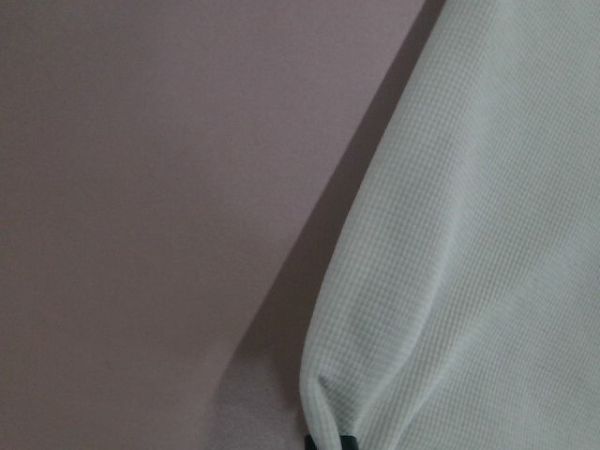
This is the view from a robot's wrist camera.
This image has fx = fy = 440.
Query: Depth to the spot at pixel column 492, row 297, please. [millimetres] No need to be exact.
Result: ~183 millimetres
Query: In this picture, how far from the camera is the spot at pixel column 397, row 202 in millimetres? No need to be exact.
Result: ~168 millimetres
Query: Taking the spot at pixel column 68, row 306 as the closer one, how much farther is the spot at pixel column 487, row 242 in millimetres? No need to be exact.
Result: ~31 millimetres
